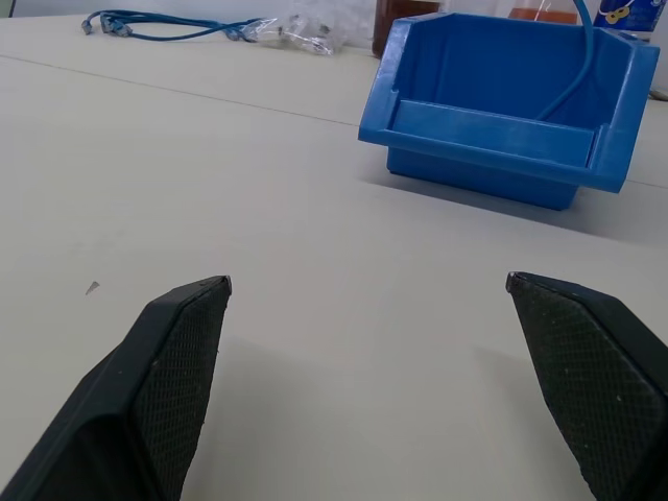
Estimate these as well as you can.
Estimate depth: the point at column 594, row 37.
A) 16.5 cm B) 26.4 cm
B
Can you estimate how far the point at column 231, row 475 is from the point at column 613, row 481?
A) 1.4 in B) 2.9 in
B
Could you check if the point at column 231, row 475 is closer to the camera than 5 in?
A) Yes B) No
A
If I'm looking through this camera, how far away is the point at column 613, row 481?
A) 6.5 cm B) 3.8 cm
A
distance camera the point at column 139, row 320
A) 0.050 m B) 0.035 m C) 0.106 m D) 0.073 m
D
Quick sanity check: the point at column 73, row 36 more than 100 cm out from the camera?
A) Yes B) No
B
